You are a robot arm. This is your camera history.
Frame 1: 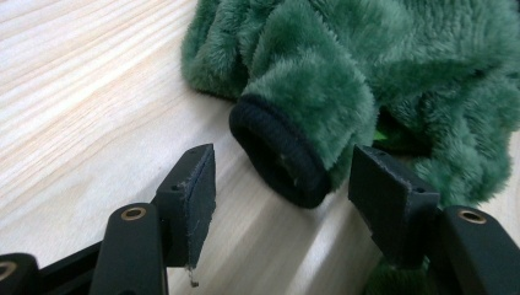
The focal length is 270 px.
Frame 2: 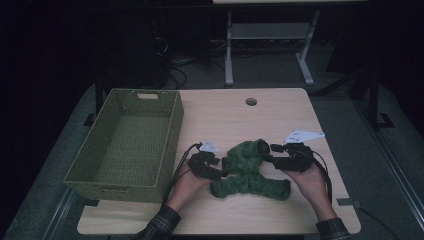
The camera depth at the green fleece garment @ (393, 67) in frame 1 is 4.0 inches.
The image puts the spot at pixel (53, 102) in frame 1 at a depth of 4.7 inches.
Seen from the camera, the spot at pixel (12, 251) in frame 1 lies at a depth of 3.6 inches.
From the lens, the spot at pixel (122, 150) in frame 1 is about 4.6 inches away.
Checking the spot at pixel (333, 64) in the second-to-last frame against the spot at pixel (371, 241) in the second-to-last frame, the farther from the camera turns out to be the spot at pixel (371, 241) in the second-to-last frame.
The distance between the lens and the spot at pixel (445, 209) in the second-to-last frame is 2.6 inches.
